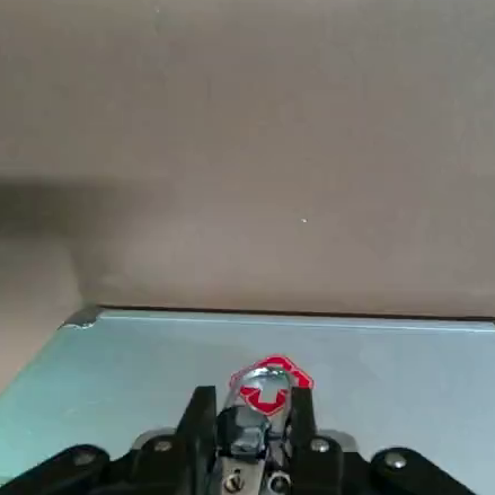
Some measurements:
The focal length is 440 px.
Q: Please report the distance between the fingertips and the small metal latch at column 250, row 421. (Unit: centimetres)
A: 1.6
